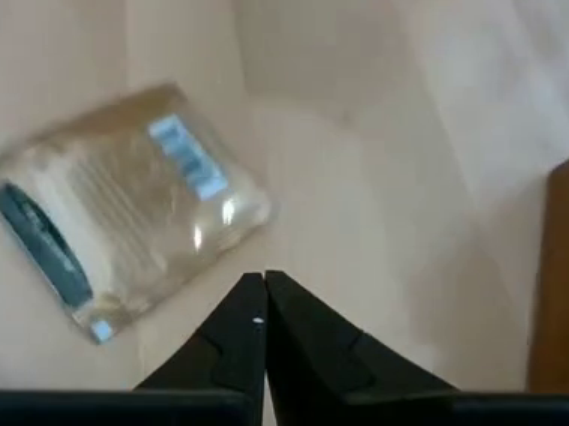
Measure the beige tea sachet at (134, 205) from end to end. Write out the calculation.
True span ≈ 7.0 cm
Edge pixels: (71, 117), (188, 281)
Span in the image = sqrt((188 - 71)^2 + (281 - 117)^2) = 201 px
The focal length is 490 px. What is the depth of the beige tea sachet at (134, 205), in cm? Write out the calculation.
Depth = focal length * true span / span in the image = 490 * 7.0 / 201 = 17.1 cm
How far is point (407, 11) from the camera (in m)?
0.261
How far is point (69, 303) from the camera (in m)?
0.139
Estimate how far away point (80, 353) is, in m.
0.134
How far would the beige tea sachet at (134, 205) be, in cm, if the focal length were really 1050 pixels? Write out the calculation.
Depth = focal length * true span / span in the image = 1050 * 7.0 / 201 = 36.6 cm
